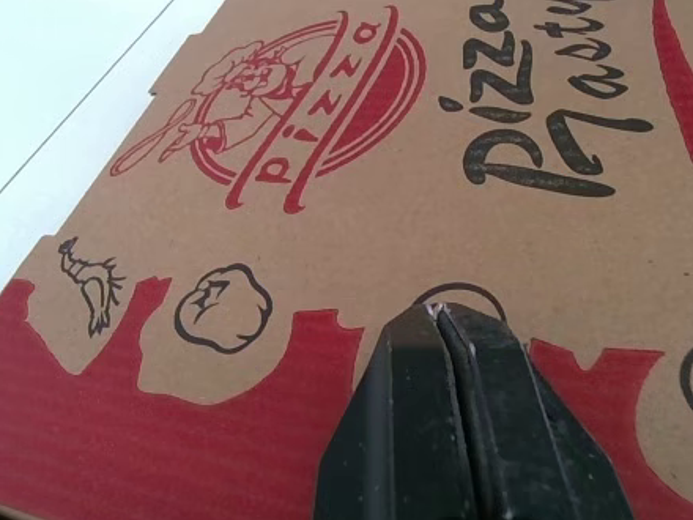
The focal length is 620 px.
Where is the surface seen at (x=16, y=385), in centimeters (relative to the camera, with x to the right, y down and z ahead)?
(-7.0, 2.7, 13.5)

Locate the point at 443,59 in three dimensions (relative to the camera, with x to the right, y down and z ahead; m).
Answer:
(0.025, -0.051, 0.156)

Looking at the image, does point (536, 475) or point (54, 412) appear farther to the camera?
point (54, 412)

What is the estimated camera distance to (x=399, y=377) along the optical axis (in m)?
0.071

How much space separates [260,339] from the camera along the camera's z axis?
12.0 centimetres

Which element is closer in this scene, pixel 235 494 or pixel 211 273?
pixel 235 494

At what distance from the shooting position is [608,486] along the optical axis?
0.060 metres

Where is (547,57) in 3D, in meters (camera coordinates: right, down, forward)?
(0.047, -0.047, 0.143)

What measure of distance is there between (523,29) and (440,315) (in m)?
0.094

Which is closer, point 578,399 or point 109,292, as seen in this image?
point 578,399

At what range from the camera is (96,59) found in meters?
0.306

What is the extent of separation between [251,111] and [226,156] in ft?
0.059

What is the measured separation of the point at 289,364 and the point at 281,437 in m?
0.014

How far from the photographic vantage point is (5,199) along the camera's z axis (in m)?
0.260

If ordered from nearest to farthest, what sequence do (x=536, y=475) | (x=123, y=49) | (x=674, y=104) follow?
(x=536, y=475), (x=674, y=104), (x=123, y=49)

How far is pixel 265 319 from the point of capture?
12.3 cm

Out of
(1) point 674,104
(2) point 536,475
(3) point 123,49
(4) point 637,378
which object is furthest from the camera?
(3) point 123,49

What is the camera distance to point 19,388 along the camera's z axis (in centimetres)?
13.4

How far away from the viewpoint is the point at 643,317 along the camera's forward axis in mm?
95

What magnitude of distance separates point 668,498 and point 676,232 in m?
0.045

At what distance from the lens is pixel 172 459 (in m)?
0.110

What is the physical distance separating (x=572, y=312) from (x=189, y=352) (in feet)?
0.239

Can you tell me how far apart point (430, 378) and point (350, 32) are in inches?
5.36
